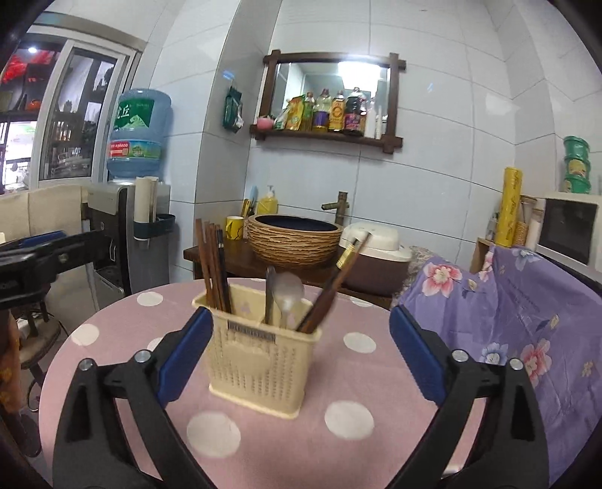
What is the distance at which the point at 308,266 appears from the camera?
829 millimetres

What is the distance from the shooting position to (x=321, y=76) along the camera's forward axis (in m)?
1.016

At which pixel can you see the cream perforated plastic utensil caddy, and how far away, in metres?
(260, 361), 0.227 metres

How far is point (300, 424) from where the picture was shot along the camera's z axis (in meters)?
0.240

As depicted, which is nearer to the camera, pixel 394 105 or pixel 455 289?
pixel 455 289

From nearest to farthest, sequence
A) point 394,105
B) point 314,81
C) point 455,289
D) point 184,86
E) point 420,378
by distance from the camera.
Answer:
point 420,378
point 455,289
point 184,86
point 394,105
point 314,81

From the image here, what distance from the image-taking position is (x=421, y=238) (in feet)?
3.442

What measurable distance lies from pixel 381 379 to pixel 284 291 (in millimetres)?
256

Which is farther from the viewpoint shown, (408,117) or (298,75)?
(298,75)

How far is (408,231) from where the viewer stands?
106.1 centimetres

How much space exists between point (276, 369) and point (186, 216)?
86.4cm

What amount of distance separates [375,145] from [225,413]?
112.6cm

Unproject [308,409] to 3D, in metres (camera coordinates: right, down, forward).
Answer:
(0.011, 0.237, 0.268)

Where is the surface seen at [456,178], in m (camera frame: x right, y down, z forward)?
(0.780, -0.322, 0.933)

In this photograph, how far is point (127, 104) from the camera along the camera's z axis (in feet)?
1.990

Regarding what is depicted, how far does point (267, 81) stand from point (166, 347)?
1.375m

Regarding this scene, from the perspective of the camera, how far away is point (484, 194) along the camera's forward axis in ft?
2.952

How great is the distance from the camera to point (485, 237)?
935 millimetres
